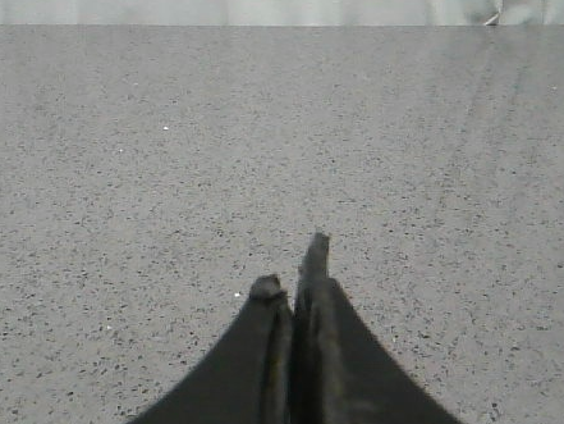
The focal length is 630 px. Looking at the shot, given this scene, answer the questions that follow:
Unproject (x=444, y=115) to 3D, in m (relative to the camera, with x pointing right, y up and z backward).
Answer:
(0.149, 0.088, -0.567)

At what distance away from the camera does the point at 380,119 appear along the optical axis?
560 millimetres

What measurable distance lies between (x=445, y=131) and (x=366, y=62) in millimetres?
172

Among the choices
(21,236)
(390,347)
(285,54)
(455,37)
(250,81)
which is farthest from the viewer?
(455,37)

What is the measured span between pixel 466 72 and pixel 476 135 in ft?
0.476

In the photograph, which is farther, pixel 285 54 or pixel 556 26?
pixel 556 26

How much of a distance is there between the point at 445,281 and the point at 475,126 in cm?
22.1

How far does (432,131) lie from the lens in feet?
1.776

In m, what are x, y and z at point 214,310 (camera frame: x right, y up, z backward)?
(-0.038, -0.056, -0.360)

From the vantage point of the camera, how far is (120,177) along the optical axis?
48.0 centimetres

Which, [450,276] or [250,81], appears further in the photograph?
[250,81]

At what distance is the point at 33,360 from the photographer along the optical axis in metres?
0.333

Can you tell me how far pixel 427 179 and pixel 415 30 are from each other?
1.175ft

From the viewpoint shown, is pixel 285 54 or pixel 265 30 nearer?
pixel 285 54

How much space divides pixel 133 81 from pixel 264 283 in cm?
55.5

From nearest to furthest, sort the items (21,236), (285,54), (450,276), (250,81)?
1. (450,276)
2. (21,236)
3. (250,81)
4. (285,54)

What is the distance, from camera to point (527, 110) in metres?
0.575

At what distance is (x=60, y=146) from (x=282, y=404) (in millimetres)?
474

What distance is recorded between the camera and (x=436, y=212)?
17.33 inches

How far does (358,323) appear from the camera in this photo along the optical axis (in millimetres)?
101

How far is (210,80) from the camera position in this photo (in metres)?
0.635

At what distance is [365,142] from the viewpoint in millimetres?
524

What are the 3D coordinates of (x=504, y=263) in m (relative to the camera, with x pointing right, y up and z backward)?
(0.140, -0.032, -0.393)
